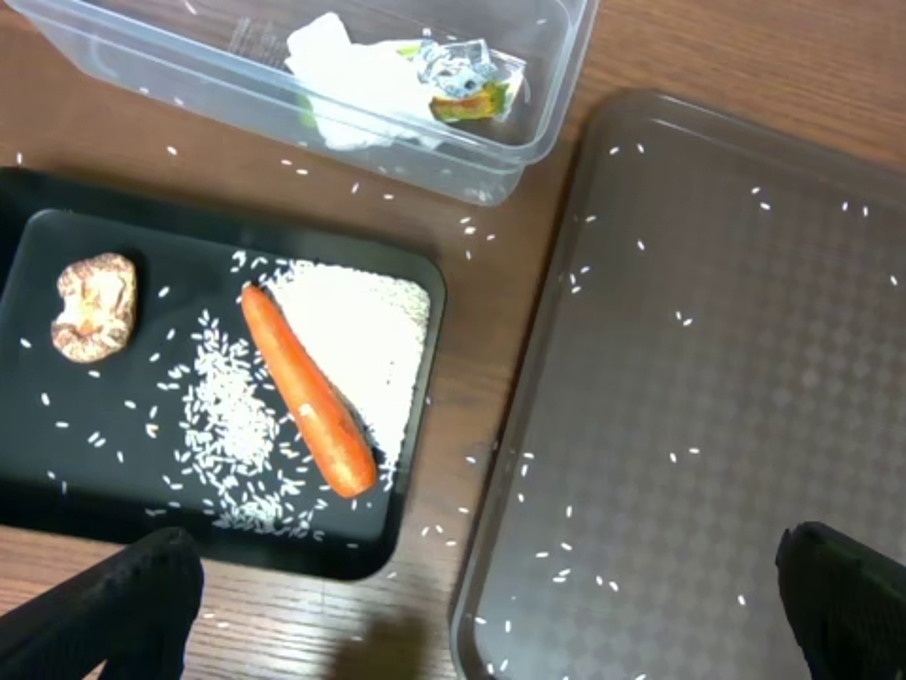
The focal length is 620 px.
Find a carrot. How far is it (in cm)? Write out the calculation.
Position in the image: (329, 427)
Opposite edges: (256, 288), (360, 491)
Span in pixels = sqrt((360 - 256)**2 + (491 - 288)**2) = 228 px
True span ~ 13.7 cm
Distance = focal length * true span / span in pixels = 620 * 13.7 / 228 = 37.3 cm
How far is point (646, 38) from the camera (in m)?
0.443
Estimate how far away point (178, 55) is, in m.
0.319
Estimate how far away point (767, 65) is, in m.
0.452
